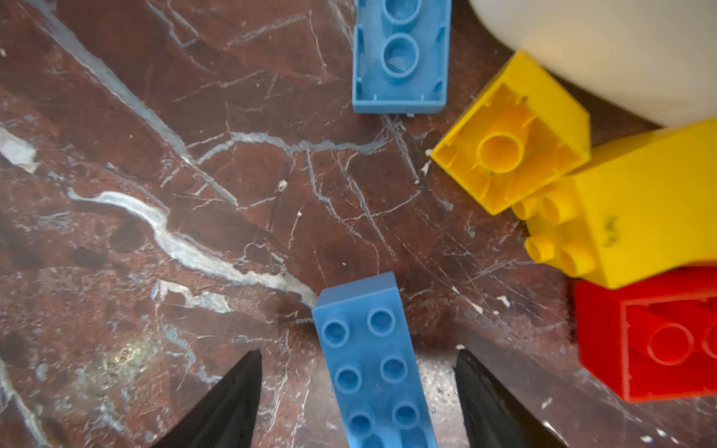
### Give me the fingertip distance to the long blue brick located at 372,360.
approximately 12 mm

